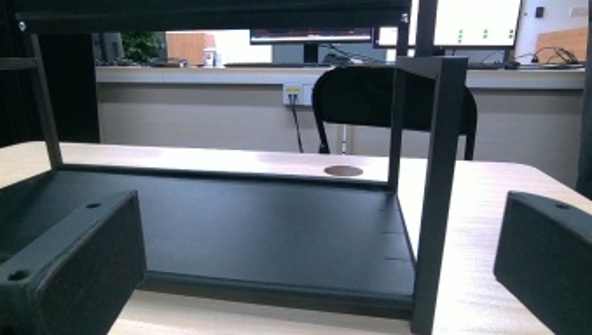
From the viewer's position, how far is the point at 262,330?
24.5cm

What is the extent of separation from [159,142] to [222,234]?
1.530 m

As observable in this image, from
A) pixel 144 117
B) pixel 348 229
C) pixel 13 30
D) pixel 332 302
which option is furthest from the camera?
pixel 144 117

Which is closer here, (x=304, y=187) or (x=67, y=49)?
(x=304, y=187)

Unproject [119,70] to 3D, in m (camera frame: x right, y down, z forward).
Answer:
(-0.786, -0.432, 1.678)

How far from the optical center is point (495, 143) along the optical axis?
5.031 feet

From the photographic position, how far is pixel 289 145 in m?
1.675

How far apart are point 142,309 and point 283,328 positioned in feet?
0.335

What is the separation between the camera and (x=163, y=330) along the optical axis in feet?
0.794

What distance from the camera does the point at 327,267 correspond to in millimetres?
302

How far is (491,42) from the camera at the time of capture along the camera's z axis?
1695 mm

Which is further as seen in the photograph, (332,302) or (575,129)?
(575,129)

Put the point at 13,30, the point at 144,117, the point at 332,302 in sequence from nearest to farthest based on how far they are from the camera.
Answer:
1. the point at 332,302
2. the point at 13,30
3. the point at 144,117

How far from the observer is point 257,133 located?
1.683 m

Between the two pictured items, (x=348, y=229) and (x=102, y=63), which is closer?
(x=348, y=229)

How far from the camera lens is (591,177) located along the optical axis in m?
1.252

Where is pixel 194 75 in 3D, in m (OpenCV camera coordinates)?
(-0.442, -0.398, 1.652)

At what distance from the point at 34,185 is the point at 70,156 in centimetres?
22.0

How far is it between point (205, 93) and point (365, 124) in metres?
0.836

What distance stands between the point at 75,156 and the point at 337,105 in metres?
0.716

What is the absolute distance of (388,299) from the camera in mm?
259

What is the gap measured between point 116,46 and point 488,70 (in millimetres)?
1875

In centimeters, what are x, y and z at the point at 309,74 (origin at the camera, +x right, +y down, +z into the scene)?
(5.6, -38.4, 158.1)
